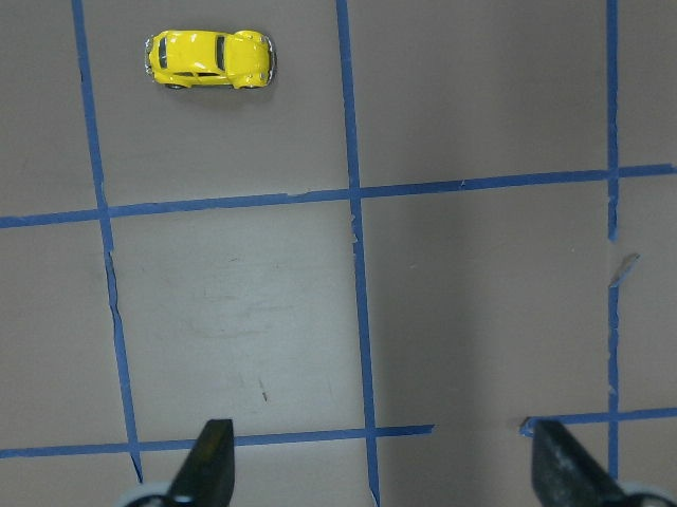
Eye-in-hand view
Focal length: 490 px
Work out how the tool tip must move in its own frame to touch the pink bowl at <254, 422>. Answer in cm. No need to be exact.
not in view

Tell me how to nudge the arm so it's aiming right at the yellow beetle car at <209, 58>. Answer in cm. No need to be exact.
left: 13 centimetres and up: 20 centimetres

